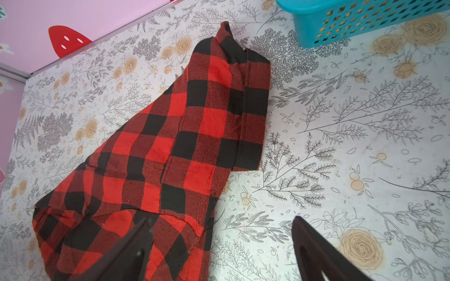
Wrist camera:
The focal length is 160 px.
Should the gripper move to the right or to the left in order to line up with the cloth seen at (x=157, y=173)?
left
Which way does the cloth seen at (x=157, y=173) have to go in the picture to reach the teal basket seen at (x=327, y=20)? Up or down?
up
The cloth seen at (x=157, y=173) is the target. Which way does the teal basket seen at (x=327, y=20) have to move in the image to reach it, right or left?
left
